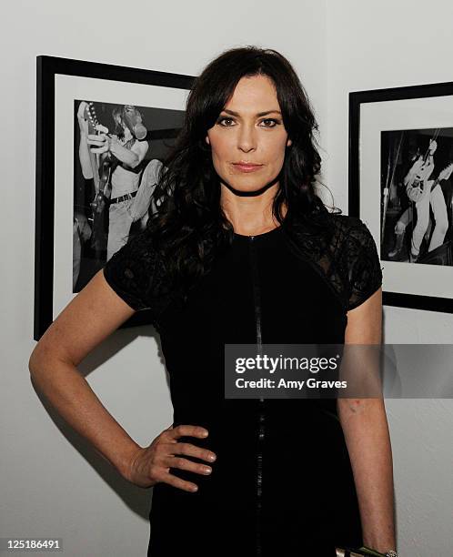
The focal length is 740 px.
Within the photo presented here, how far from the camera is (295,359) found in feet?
4.42

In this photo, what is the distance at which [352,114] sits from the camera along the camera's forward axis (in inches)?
79.8

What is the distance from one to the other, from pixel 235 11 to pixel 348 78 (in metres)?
0.38

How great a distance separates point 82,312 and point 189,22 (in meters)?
0.83

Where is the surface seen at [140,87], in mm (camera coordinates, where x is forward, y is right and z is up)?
(1685, -195, 433)

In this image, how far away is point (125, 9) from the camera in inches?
66.2

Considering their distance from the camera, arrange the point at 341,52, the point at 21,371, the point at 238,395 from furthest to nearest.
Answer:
the point at 341,52 → the point at 21,371 → the point at 238,395

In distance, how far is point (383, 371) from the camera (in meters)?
1.96

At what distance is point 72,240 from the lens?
158 cm

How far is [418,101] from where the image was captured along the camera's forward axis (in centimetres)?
186

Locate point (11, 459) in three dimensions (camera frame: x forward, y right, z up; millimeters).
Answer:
(1562, -454, -381)

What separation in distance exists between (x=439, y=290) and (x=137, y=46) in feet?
3.07

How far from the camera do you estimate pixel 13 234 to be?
1521 mm

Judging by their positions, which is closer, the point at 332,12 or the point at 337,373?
the point at 337,373

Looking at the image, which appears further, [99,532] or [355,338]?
[99,532]

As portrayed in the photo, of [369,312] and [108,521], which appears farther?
[108,521]

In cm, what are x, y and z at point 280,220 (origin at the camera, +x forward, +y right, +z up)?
(139, 10, 11)

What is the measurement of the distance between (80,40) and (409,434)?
4.20 feet

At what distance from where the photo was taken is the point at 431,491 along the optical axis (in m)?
1.91

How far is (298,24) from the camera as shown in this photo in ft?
6.81

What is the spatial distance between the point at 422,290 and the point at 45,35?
1.08 meters

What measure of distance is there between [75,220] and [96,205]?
6cm

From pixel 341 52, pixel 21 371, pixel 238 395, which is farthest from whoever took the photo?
pixel 341 52
